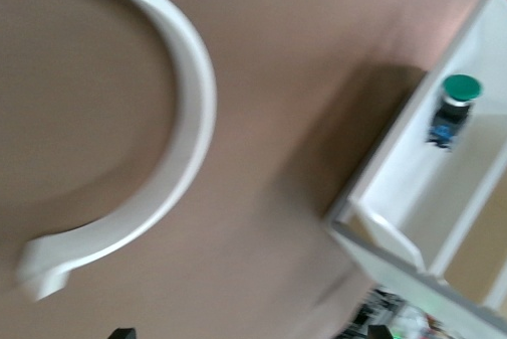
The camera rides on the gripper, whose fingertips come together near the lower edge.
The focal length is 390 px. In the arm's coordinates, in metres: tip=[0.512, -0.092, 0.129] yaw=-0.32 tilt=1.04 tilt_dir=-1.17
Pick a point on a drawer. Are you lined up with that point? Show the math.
Drawer: at (398, 183)
Going straight down, the gripper lands at: (87, 187)
Gap right in the image: about 0.295 m
Gap up in the image: about -0.169 m
Image right, in the arm's axes = (cos(yaw), sin(yaw)) = (cos(-0.32), sin(-0.32)) = (0.949, -0.315)
Image up, in the arm's axes = (-sin(yaw), cos(yaw)) = (0.315, 0.949)
Move = gap right * image right + gap up * image up = 0.295 * (0.949, -0.315) + (-0.169) * (0.315, 0.949) = (0.227, -0.253) m
Target = tip + move = (0.512, -0.092) + (0.227, -0.253) = (0.739, -0.345) m
Length of the move = sqrt(0.227^2 + (-0.253)^2) = 0.340 m
Lined up (within 0.02 m)? 0.340 >= 0.02, so no
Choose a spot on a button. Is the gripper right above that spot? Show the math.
Button: at (453, 108)
Going straight down, the gripper lands at: (87, 187)
Gap right in the image: about 0.335 m
Gap up in the image: about -0.073 m (as if seen from straight overhead; perspective puts the point's pixel above the landing spot)
Image right, in the arm's axes = (cos(yaw), sin(yaw)) = (cos(-0.32), sin(-0.32)) = (0.949, -0.315)
Image up, in the arm's axes = (-sin(yaw), cos(yaw)) = (0.315, 0.949)
Move = gap right * image right + gap up * image up = 0.335 * (0.949, -0.315) + (-0.073) * (0.315, 0.949) = (0.295, -0.175) m
Target = tip + move = (0.512, -0.092) + (0.295, -0.175) = (0.807, -0.267) m
Length of the move = sqrt(0.295^2 + (-0.175)^2) = 0.343 m
Lined up (within 0.02 m)? 0.343 >= 0.02, so no
